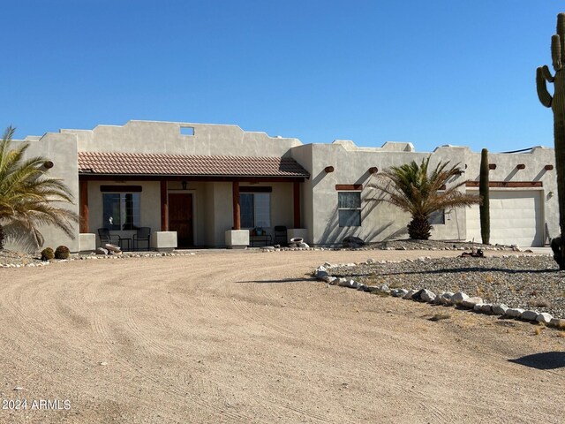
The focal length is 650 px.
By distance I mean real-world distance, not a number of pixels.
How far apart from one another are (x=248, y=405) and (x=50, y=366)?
8.34ft

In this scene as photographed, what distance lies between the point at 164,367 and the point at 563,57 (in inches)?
481

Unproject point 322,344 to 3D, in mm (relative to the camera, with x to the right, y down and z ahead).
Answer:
(511, 1691, 8305)

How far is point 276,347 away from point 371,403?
2.41m

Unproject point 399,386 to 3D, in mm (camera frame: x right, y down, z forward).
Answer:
(1148, 1712, 6406)

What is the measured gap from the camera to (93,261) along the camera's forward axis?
21031 mm

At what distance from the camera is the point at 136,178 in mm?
24828

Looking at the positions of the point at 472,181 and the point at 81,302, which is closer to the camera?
the point at 81,302

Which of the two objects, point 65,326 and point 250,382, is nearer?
point 250,382

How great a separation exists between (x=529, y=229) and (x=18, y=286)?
84.8 ft

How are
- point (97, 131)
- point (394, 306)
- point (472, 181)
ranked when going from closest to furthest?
point (394, 306) → point (97, 131) → point (472, 181)

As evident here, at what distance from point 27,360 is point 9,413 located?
6.20 feet

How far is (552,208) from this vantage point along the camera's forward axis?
32.9 metres

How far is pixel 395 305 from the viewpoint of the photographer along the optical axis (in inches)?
444

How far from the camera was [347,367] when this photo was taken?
716 cm

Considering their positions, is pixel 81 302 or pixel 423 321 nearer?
pixel 423 321

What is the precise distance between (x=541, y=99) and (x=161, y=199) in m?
14.8

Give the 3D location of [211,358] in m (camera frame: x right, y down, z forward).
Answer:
(-0.82, 1.68, 7.51)

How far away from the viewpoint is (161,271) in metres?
17.2

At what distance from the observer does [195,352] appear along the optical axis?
7773mm

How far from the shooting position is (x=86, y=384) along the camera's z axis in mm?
6328

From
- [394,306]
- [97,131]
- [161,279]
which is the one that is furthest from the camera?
[97,131]

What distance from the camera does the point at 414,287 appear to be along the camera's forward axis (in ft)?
42.0
